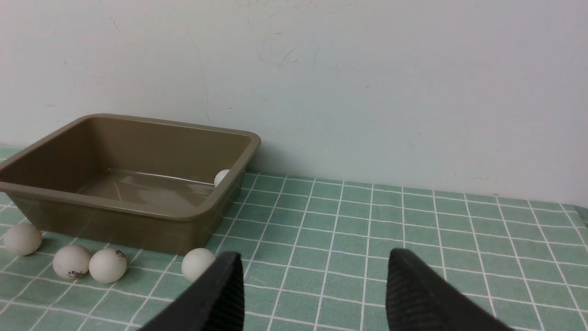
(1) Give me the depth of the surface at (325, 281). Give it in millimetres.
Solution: roughly 500 millimetres
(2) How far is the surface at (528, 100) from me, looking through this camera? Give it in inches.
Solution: roughly 22.7 inches
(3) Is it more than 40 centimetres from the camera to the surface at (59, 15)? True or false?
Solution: true
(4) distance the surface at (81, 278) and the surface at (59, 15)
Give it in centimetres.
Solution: roughly 40.4 centimetres
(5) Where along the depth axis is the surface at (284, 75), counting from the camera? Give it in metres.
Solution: roughly 0.620 metres
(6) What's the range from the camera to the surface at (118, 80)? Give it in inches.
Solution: roughly 26.6 inches
